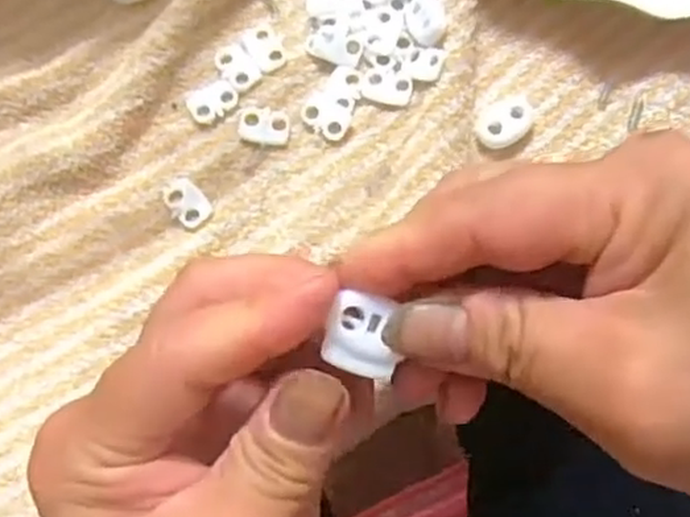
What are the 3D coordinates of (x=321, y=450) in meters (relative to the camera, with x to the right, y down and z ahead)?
(-0.005, 0.044, 0.183)

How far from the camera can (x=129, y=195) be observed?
0.940 ft

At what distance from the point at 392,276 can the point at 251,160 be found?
12.6 cm

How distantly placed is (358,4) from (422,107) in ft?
0.161

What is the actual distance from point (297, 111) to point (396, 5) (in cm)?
5.7

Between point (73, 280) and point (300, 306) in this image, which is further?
point (73, 280)

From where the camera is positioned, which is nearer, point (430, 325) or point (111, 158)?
point (430, 325)

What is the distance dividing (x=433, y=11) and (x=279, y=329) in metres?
0.162

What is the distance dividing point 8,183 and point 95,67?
53 mm

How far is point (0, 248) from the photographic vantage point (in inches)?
11.19

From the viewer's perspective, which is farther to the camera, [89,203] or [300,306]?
[89,203]

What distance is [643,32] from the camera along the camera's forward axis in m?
0.292

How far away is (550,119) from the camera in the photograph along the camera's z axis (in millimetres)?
289

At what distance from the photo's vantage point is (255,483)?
17.9cm

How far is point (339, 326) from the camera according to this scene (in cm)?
18.4

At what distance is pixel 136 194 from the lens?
0.286 metres

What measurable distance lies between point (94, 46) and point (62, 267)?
83mm

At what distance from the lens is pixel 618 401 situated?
0.150m

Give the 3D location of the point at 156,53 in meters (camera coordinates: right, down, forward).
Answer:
(-0.070, -0.076, 0.285)

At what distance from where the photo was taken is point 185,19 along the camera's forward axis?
28.7 cm

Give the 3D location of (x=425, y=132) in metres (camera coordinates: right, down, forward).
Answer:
(0.029, -0.046, 0.280)
